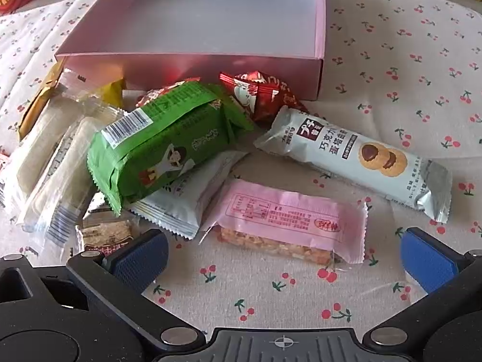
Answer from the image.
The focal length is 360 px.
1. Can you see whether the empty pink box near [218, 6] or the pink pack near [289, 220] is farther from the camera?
The empty pink box.
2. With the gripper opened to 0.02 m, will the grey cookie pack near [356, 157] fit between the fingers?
No.
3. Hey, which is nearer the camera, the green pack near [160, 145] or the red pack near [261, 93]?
The green pack.
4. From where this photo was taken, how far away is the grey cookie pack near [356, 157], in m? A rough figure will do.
About 0.24 m.
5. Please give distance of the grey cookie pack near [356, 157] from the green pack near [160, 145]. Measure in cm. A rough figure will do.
About 13 cm.
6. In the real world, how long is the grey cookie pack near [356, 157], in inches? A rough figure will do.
About 5 in.
